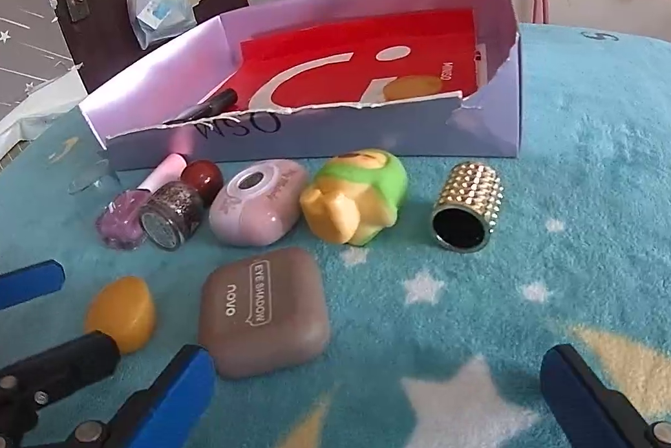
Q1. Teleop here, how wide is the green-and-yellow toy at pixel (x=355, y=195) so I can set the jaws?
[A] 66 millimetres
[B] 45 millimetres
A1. [B] 45 millimetres

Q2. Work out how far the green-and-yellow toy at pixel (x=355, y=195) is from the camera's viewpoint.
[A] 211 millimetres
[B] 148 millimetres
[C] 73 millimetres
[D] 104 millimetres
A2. [B] 148 millimetres

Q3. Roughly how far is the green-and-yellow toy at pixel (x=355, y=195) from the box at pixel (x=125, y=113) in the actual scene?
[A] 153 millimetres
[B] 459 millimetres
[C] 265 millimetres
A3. [C] 265 millimetres

